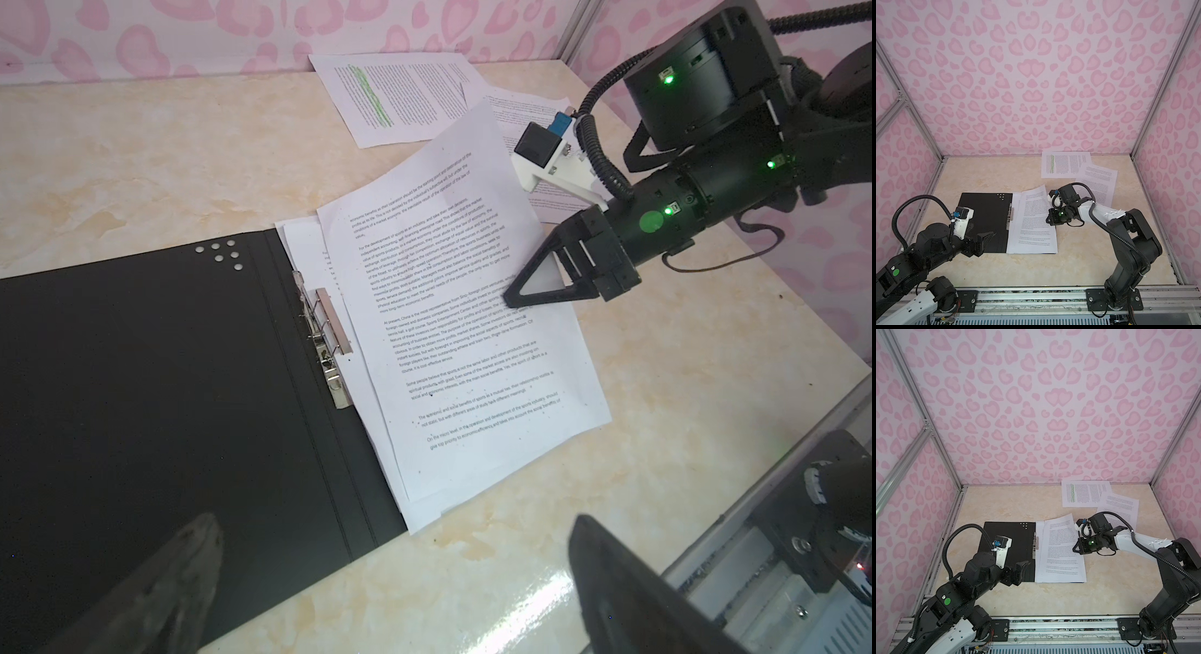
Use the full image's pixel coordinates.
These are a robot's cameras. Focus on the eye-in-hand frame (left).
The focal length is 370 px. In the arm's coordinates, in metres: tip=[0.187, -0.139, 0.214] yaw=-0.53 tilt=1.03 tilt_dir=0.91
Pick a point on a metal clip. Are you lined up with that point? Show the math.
Metal clip: at (321, 342)
Spot straight below the gripper: (329, 559)
Offset right in the image ≈ -0.020 m
Offset up in the image ≈ 0.163 m
Image right, in the arm's axes = (cos(yaw), sin(yaw)) = (cos(-0.53), sin(-0.53)) = (0.863, -0.506)
Image up, in the arm's axes = (-sin(yaw), cos(yaw)) = (0.506, 0.863)
Move = offset right × image right + offset up × image up = -0.020 × (0.863, -0.506) + 0.163 × (0.506, 0.863) = (0.065, 0.151) m
Goal = tip + move = (0.187, -0.139) + (0.065, 0.151) = (0.252, 0.012) m
Distance to move = √(0.065² + 0.151²) = 0.164 m
Lined up (within 0.02 m)? 0.164 ≥ 0.02, so no
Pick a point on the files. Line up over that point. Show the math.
Files: at (303, 248)
Spot straight below the gripper: (329, 559)
Offset right in the image ≈ -0.048 m
Offset up in the image ≈ 0.265 m
Image right, in the arm's axes = (cos(yaw), sin(yaw)) = (cos(-0.53), sin(-0.53)) = (0.863, -0.506)
Image up, in the arm's axes = (-sin(yaw), cos(yaw)) = (0.506, 0.863)
Move = offset right × image right + offset up × image up = -0.048 × (0.863, -0.506) + 0.265 × (0.506, 0.863) = (0.093, 0.253) m
Goal = tip + move = (0.187, -0.139) + (0.093, 0.253) = (0.280, 0.114) m
Distance to move = √(0.093² + 0.253²) = 0.270 m
Already lined up (within 0.02 m)? 0.270 ≥ 0.02, so no
